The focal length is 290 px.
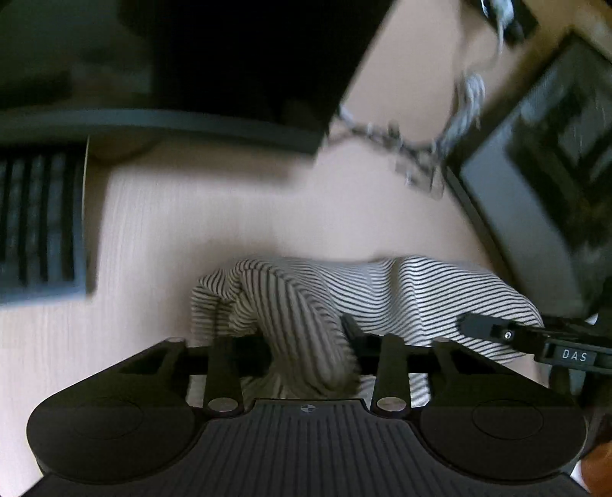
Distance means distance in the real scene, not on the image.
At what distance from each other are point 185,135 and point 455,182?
0.465 meters

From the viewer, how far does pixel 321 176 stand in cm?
31.4

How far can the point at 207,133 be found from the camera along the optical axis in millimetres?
147

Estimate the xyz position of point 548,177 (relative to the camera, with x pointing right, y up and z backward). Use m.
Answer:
(0.383, 0.116, -0.337)

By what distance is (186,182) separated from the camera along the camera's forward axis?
23.1 cm

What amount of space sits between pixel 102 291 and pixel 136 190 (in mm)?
96

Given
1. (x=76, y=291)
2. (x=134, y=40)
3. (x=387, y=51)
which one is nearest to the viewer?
(x=134, y=40)

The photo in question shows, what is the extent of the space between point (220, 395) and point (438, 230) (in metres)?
0.368

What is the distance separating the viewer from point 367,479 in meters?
0.037

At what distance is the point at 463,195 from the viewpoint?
452mm

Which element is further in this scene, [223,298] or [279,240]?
[279,240]

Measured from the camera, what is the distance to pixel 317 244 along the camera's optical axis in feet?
0.820

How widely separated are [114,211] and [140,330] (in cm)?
10.1

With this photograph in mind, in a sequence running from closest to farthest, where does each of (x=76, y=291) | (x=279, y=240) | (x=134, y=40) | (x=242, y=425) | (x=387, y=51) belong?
(x=242, y=425)
(x=134, y=40)
(x=76, y=291)
(x=279, y=240)
(x=387, y=51)

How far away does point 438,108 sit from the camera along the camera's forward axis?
43.3 centimetres

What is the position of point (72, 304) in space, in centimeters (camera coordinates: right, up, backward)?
(-15.4, -3.5, -13.3)

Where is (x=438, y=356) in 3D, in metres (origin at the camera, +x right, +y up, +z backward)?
(0.040, -0.034, -0.080)

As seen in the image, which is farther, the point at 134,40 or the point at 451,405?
the point at 134,40

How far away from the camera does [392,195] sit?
36.0 cm

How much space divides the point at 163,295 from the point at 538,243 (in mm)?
485

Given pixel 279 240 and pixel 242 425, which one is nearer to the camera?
pixel 242 425

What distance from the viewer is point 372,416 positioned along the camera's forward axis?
0.056m
